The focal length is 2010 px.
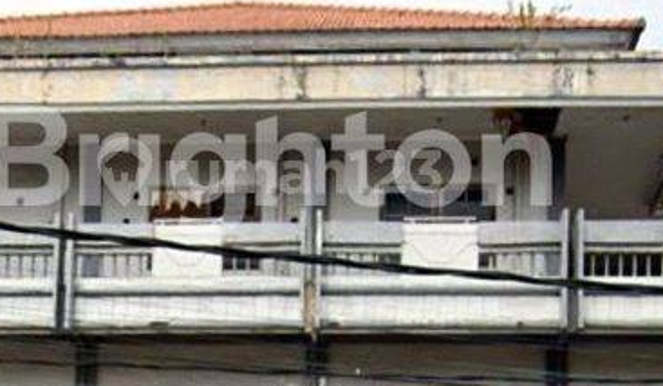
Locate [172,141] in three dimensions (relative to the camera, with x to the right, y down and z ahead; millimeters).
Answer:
(-2099, -680, 26473)

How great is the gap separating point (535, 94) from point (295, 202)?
380 centimetres

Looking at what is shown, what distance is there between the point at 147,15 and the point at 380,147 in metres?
4.68

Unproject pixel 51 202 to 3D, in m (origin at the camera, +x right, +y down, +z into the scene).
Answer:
(-3.72, 0.13, 26.60)

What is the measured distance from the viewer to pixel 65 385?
2505 cm

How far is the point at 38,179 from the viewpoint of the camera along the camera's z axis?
2669cm

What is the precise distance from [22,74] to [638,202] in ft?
33.8

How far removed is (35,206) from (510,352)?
6724 millimetres

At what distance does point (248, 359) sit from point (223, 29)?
4.69 metres

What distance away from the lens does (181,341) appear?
24.9m

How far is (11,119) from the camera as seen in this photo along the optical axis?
25580 millimetres

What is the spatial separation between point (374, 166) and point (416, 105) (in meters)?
1.91

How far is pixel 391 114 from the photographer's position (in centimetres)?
2512

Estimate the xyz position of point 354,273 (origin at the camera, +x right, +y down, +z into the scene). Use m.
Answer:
(0.28, 0.96, 24.08)

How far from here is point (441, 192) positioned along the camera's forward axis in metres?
26.4

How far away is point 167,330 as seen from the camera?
24.0 m

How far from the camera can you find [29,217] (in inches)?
1053

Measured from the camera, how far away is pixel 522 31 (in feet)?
87.4
